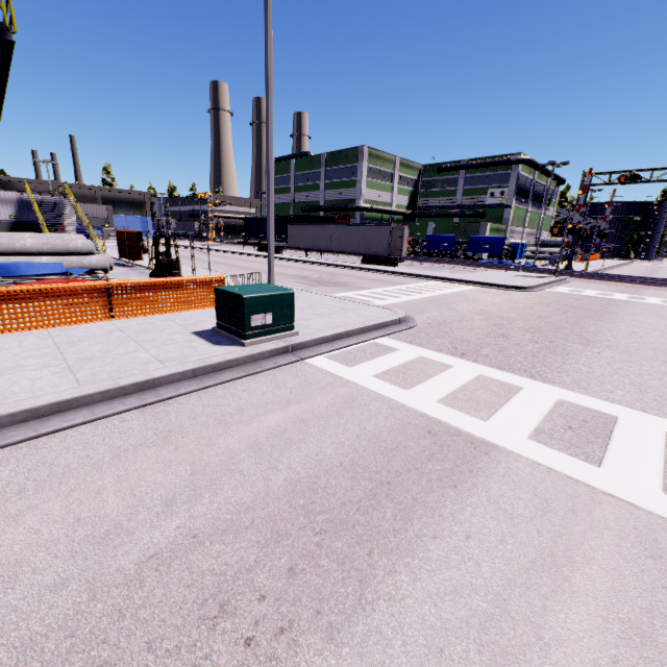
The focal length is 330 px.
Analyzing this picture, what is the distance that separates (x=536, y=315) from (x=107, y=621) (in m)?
14.4

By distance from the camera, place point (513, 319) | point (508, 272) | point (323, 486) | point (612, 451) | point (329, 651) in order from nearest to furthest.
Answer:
point (329, 651)
point (323, 486)
point (612, 451)
point (513, 319)
point (508, 272)

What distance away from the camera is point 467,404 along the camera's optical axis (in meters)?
5.61

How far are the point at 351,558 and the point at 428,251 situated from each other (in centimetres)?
5236

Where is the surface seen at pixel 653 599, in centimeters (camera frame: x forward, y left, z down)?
(262, -251, 209)

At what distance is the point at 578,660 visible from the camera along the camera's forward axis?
7.27ft

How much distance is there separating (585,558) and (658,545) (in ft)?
2.65

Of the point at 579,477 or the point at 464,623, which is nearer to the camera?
the point at 464,623

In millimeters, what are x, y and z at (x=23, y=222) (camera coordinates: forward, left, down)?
(30188, 28065, -10047)

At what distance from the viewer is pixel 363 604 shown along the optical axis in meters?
2.49

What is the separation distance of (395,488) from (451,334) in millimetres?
6959

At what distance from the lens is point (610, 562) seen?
2912 mm

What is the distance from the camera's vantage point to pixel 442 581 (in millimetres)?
2691

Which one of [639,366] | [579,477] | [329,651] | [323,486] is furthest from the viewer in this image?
[639,366]

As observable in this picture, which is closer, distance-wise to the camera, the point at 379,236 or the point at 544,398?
the point at 544,398

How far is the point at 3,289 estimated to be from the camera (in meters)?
7.16

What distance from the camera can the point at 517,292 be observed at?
1873 cm

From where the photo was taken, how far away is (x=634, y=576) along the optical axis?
2.79 m

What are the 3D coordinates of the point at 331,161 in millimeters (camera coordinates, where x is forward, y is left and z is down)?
(52656, 247, -27233)

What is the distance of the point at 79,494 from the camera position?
340 centimetres

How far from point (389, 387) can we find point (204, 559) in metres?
4.06

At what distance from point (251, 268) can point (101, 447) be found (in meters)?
22.3

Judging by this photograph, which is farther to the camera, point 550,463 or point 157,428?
point 157,428
